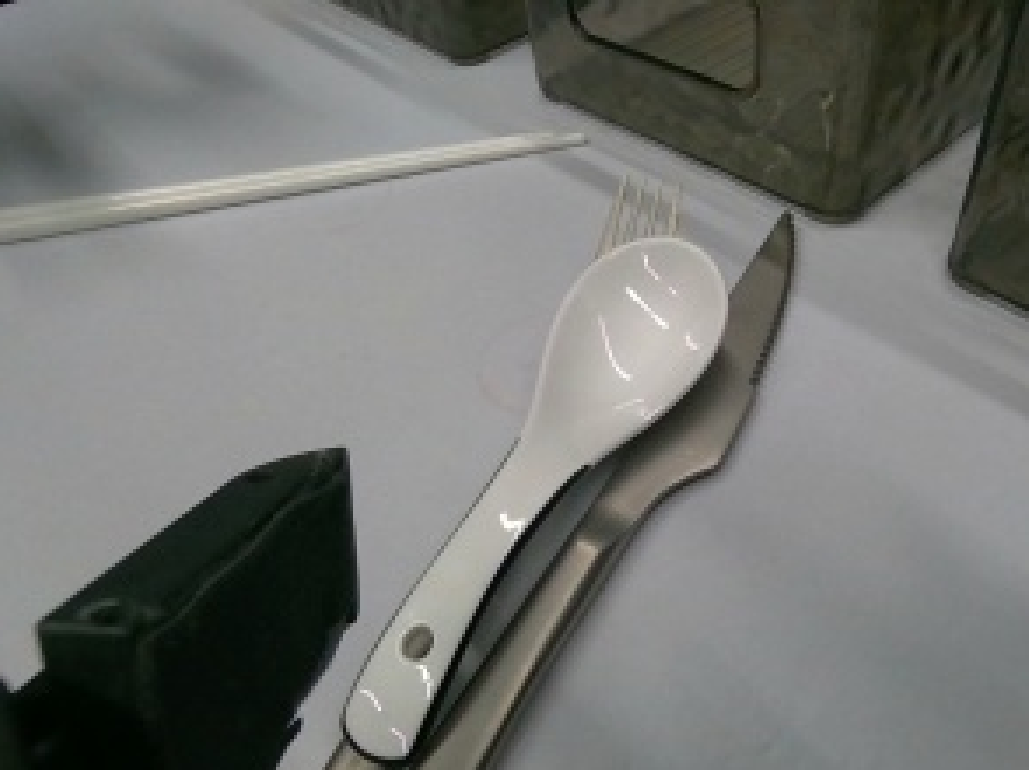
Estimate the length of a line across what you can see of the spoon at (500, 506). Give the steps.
True size ≈ 12.9 cm
Edges: (348, 705), (698, 250)
Apparent size = √((698 - 348)² + (705 - 250)²) = 574 px
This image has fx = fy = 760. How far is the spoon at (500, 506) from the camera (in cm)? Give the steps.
Depth = focal length × true size / apparent size = 760 × 12.9 / 574 = 17.1 cm
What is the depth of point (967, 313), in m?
0.200
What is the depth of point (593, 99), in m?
0.280
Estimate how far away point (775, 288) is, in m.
0.211
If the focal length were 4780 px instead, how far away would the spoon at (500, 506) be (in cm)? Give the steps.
Depth = focal length × true size / apparent size = 4780 × 12.9 / 574 = 107.4 cm
